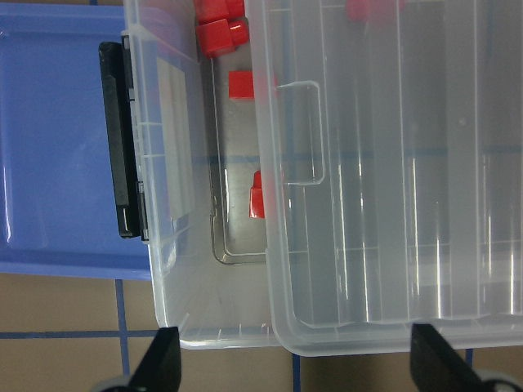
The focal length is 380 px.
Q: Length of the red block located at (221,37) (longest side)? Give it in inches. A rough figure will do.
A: 2 in
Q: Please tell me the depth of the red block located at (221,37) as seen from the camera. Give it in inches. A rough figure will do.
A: 17 in
